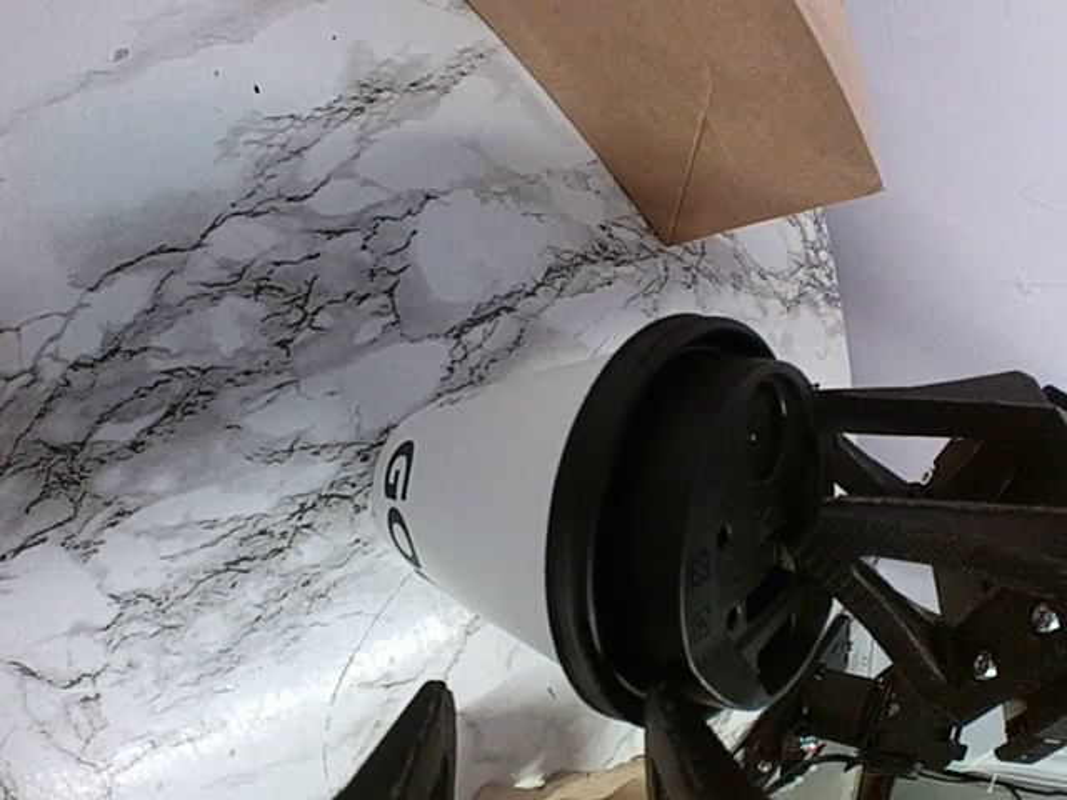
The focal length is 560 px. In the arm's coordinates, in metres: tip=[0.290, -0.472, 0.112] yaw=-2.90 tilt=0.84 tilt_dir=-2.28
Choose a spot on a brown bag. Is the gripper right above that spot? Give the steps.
Brown bag: at (724, 109)
Spot straight below the gripper: (340, 583)
Error right in the picture ≈ 0.128 m
Error up in the picture ≈ 0.178 m
Picture right, in the arm's axes = (cos(yaw), sin(yaw)) = (cos(-2.90), sin(-2.90)) = (-0.971, -0.239)
Picture up, in the arm's axes = (-sin(yaw), cos(yaw)) = (0.239, -0.971)
Move = error right · picture right + error up · picture up = 0.128 · (-0.971, -0.239) + 0.178 · (0.239, -0.971) = (-0.082, -0.203) m
New position = tip + move = (0.290, -0.472) + (-0.082, -0.203) = (0.208, -0.675) m
Length of the move = √((-0.082)² + (-0.203)²) = 0.219 m
Lined up (within 0.02 m)? 0.219 ≥ 0.02, so no
